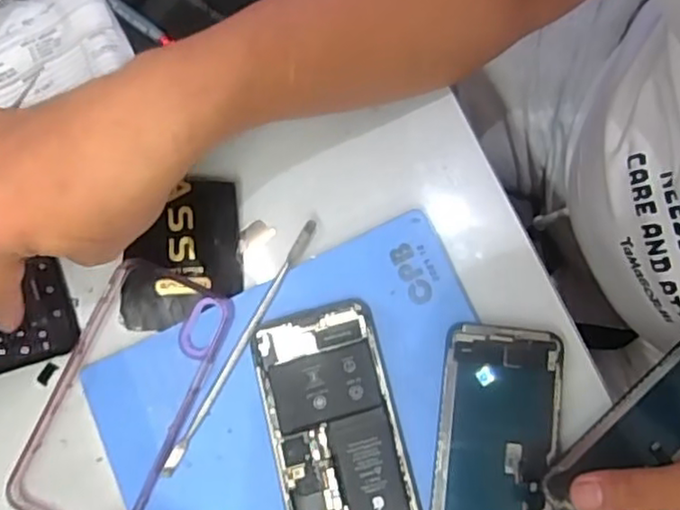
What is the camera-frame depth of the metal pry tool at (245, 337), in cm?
37.2
